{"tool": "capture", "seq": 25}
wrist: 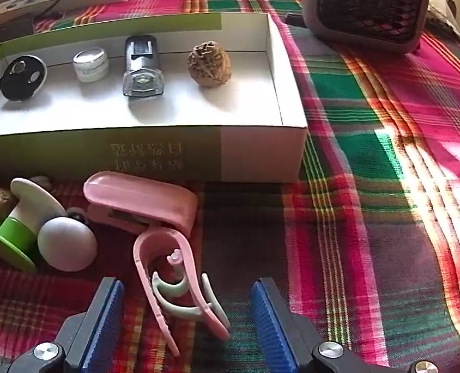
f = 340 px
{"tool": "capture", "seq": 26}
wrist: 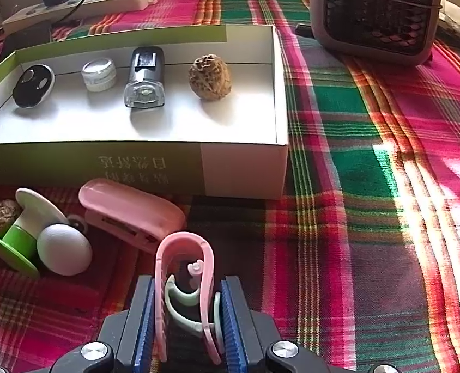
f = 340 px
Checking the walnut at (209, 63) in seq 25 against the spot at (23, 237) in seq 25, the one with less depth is the spot at (23, 237) in seq 25.
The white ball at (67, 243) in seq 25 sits 4.7 inches from the camera.
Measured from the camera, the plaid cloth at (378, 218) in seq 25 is 6.0 inches away.
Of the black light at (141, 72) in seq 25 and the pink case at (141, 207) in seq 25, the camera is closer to the pink case.
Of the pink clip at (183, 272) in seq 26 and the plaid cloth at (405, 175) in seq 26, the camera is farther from the plaid cloth.
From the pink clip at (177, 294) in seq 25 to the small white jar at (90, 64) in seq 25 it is 7.5 inches.
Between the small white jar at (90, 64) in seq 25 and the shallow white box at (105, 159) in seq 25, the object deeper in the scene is the small white jar.
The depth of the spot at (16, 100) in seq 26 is 9.3 inches.
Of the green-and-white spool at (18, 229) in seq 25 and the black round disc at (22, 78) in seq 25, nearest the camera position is the green-and-white spool.
